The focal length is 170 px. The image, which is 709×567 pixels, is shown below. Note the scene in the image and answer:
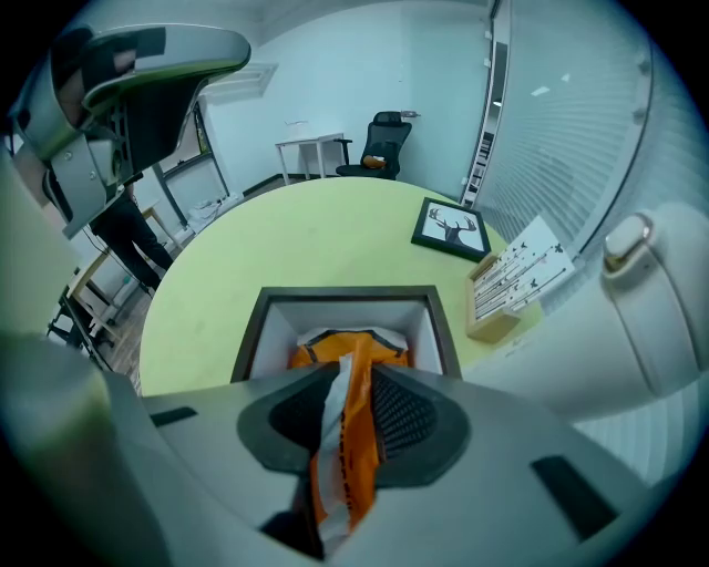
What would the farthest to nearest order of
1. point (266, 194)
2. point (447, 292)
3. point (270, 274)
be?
1. point (266, 194)
2. point (270, 274)
3. point (447, 292)

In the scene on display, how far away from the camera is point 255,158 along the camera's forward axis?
215.8 centimetres

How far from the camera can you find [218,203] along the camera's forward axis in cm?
199.9

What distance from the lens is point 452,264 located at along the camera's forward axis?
0.254 meters

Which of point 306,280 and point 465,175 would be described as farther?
point 465,175

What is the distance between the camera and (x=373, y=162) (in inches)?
56.86

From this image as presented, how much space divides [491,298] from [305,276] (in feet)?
0.831

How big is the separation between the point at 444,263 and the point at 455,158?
81.06 inches

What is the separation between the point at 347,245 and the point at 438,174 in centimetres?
211.4

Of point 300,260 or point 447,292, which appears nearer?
point 447,292

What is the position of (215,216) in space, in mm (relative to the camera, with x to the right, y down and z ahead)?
(-2086, -951, 1948)

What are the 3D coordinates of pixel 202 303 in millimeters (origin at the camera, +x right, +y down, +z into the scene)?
(-253, 38, 215)

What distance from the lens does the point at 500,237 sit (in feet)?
0.995

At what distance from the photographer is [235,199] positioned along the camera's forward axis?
2.150 meters

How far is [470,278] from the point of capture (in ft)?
0.724

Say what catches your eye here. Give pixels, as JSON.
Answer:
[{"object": "orange tissue pack", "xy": [349, 349]}, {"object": "box", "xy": [254, 332]}]

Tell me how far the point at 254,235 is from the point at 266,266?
121mm

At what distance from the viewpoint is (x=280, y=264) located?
0.264 meters
